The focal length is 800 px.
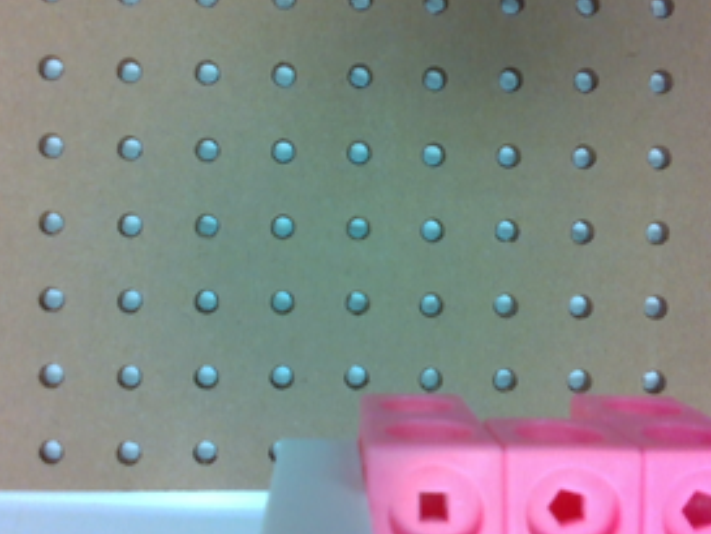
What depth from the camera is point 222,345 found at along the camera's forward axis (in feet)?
0.88

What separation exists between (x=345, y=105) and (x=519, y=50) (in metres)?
0.06

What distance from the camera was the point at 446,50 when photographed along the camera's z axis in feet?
0.88

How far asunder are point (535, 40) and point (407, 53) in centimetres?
4.3

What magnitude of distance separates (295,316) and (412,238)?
0.156ft

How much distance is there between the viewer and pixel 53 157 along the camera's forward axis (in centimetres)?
26.3

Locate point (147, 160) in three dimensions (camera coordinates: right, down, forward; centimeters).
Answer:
(-6.9, -3.5, 26.4)

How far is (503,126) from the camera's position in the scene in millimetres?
270

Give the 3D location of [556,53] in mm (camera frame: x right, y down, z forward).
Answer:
(67, -72, 271)

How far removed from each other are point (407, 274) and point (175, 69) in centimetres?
10.3

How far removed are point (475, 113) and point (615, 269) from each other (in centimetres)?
7.2

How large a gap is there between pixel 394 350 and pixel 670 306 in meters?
0.10

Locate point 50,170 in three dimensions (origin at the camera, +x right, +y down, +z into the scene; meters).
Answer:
(-0.100, -0.032, 0.263)

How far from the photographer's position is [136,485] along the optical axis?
26.9 cm

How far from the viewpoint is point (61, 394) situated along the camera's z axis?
0.27 meters

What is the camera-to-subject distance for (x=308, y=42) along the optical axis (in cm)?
26.6

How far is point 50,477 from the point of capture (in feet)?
0.88

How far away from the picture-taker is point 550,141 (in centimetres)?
27.1
